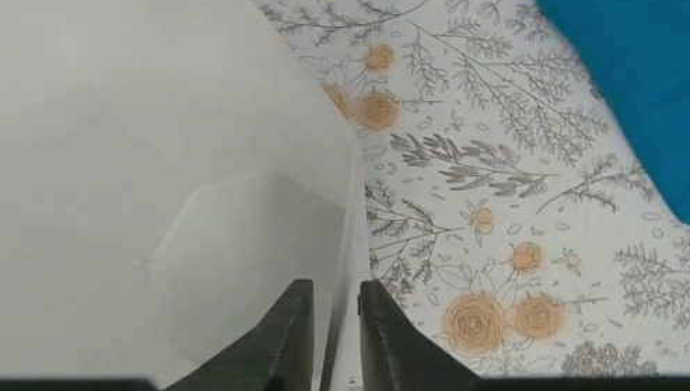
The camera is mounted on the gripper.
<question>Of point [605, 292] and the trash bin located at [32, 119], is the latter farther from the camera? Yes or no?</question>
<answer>no</answer>
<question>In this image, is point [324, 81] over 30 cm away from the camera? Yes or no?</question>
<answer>yes</answer>
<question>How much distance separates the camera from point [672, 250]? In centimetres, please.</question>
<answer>approx. 37.9 cm</answer>
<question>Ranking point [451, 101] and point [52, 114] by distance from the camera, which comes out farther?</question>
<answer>point [451, 101]</answer>
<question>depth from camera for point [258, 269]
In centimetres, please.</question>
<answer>approx. 41.3 cm</answer>
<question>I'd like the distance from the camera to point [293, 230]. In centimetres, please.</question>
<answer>approx. 41.4 cm</answer>
